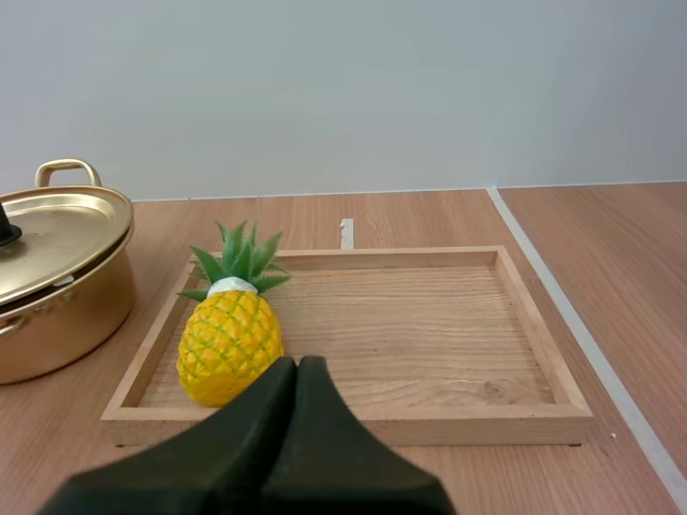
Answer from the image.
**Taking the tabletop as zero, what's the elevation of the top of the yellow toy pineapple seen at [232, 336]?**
6.5cm

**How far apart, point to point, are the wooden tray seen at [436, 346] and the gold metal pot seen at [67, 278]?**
23.4cm

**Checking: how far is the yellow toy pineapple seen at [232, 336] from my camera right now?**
21.4cm

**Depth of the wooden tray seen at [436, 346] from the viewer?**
27.5cm

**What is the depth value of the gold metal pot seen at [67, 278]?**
24.9cm

